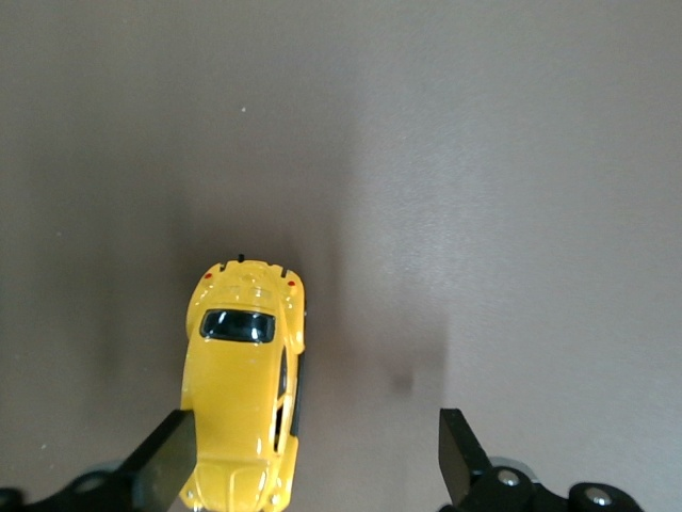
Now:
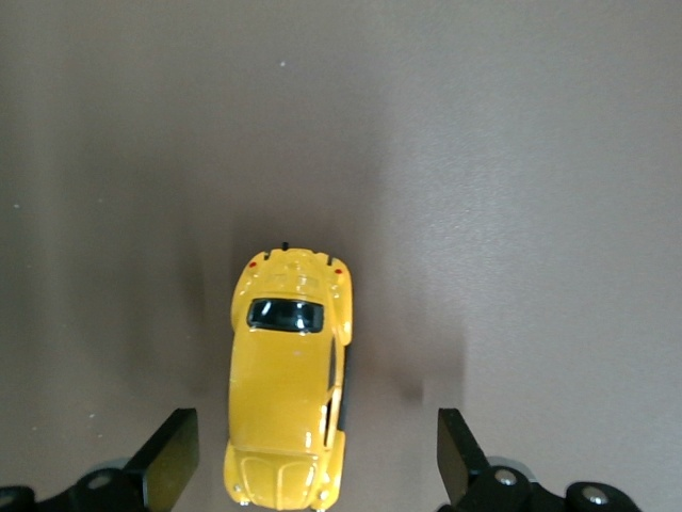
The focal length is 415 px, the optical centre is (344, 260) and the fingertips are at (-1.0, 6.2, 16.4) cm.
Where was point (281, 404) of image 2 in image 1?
[233, 412]
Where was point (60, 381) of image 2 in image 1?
[16, 393]
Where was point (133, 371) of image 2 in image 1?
[90, 381]
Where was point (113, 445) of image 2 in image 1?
[70, 455]
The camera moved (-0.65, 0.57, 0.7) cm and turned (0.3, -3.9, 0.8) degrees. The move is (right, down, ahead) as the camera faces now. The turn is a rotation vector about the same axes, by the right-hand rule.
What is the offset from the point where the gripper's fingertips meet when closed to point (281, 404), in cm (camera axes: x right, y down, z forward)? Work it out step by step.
Same point in image 1: (233, 412)
Lens distortion: small
With the camera's turn undone = (233, 412) rotated by (-0.3, 3.9, -0.8) degrees = (265, 413)
Parallax in x = 265 - 281 = -16 px
Pixels from centre = 265 - 344 = -79 px
Depth = (focal length * move right - pixels from centre * move ahead) / parallax = (415 * (-0.65) - (-79) * 0.7) / (-16) = (-269.75 - (-55.3)) / (-16) = -214.45 / (-16) = 13.4 cm
Right of the camera = (x - centre x) * depth / focal length = (281 - 344) * 13.4 / 415 = -2.0 cm
Down from the camera = (y - centre y) * depth / focal length = (404 - 260) * 13.4 / 415 = 4.6 cm
Offset = (right, down, depth) - fingertips = (-2.0, 4.6, 13.4) - (-1.0, 6.2, 16.4) = (-1.0, -1.6, -3.0) cm
Between the fingers? no
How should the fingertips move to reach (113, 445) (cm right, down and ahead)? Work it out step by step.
Same point in image 1: (70, 455)
Lens distortion: small
With the camera's turn undone = (70, 455) rotated by (-0.3, 3.9, -0.8) degrees = (111, 453)
Parallax in y = 453 - 445 = 8 px, too small to triangulate
Depth by eye ≈ 18.1 cm
Right of the camera ≈ -10.2 cm
Down from the camera ≈ 8.2 cm
Offset = (right, down, depth) - fingertips = (-10.2, 8.2, 18.1) - (-1.0, 6.2, 16.4) = (-9.2, 2.0, 1.7) cm
Between the fingers? no
